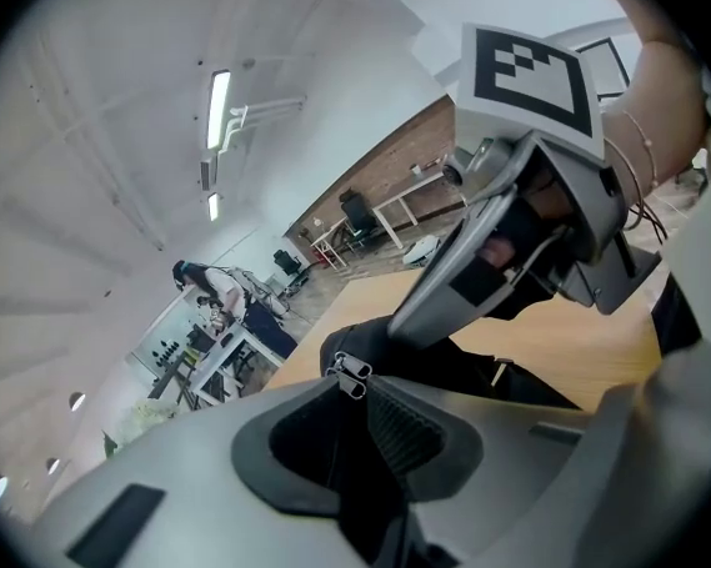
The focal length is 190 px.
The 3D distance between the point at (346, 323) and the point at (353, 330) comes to 0.402m.
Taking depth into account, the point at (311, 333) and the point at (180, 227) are 5.525m apart.
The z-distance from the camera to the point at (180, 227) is 3.653m.
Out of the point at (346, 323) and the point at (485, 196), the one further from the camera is the point at (346, 323).
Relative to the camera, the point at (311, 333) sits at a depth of 0.625m.
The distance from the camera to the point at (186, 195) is 2.913m.
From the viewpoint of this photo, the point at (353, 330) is 0.143m away.
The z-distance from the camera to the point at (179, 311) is 3.947m.
